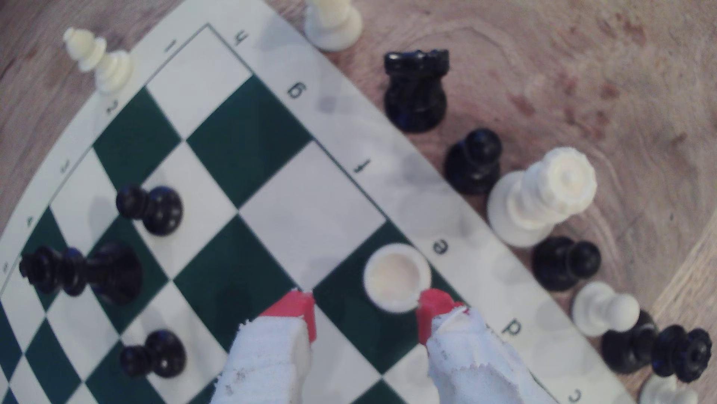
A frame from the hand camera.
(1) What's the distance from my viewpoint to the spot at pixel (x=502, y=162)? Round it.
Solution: About 15 cm from the camera.
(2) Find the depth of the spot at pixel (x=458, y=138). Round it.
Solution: Estimated at 16 cm.
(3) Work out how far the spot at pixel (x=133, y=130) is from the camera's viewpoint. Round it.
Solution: I'd say 16 cm.
